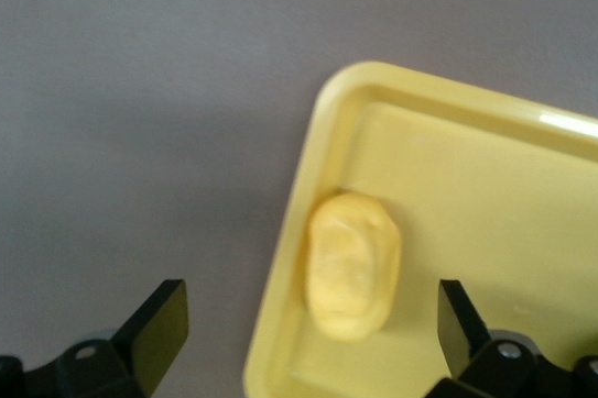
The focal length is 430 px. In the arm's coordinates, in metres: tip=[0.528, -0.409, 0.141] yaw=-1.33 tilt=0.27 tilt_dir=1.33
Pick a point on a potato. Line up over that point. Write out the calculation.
Potato: at (354, 263)
Going straight down, the gripper lands at: (367, 246)
Gap right in the picture ≈ -0.009 m
Gap up in the picture ≈ -0.010 m
Picture right, in the arm's axes = (cos(yaw), sin(yaw)) = (cos(-1.33), sin(-1.33)) = (0.238, -0.971)
Picture up, in the arm's axes = (-sin(yaw), cos(yaw)) = (0.971, 0.238)
Move = gap right × picture right + gap up × picture up = -0.009 × (0.238, -0.971) + (-0.010) × (0.971, 0.238) = (-0.012, 0.006) m
Goal = tip + move = (0.528, -0.409) + (-0.012, 0.006) = (0.516, -0.403) m
Distance to move = √((-0.012)² + 0.006²) = 0.013 m
Lined up already (within 0.02 m)? 0.013 < 0.02, so yes
